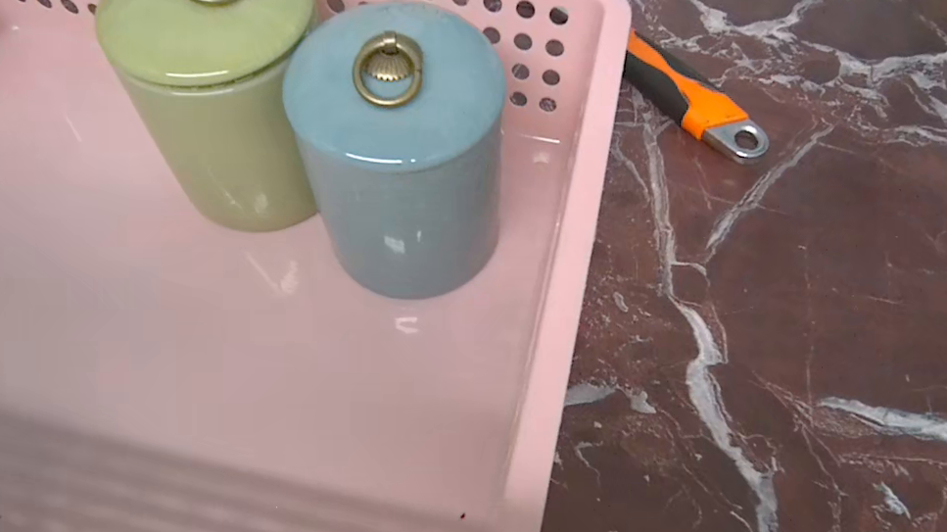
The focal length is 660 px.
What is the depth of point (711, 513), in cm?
26.2
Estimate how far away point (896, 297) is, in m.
0.315
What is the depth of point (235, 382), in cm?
27.4
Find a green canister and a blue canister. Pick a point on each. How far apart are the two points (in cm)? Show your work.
Green canister: at (207, 17), depth ≈ 23.6 cm
Blue canister: at (396, 73), depth ≈ 22.7 cm
Difference across the image ≈ 7.3 cm
Depth difference = 23.6 - 22.7 = 0.9 cm
Straight-line distance = sqrt(difference across the image^2 + depth difference^2) = sqrt(7.3^2 + 0.9^2) = 7.4 cm
